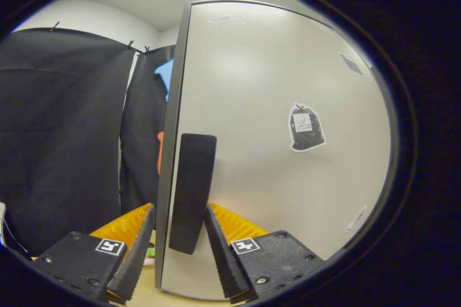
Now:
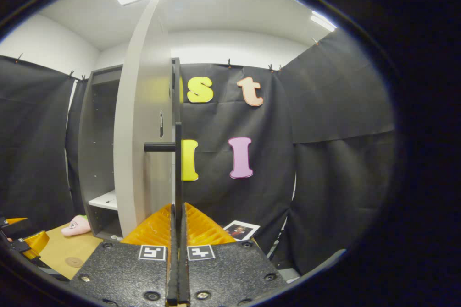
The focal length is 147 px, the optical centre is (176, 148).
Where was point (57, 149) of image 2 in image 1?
[110, 136]
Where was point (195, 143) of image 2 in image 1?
hidden
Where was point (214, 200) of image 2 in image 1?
hidden
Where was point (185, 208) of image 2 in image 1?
moved
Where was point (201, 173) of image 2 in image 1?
hidden
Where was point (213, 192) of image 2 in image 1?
hidden
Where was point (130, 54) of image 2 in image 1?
moved
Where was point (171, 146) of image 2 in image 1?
moved
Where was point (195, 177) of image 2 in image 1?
hidden
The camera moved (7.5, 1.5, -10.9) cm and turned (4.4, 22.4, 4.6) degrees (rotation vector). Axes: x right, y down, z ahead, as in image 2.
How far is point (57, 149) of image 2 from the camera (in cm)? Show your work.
Match in image 1: (110, 136)
Lens distortion: too large to triangulate
Depth ≈ 74.7 cm
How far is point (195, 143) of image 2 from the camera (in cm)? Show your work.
Match in image 1: hidden, so can't triangulate
Depth ≈ 81.2 cm
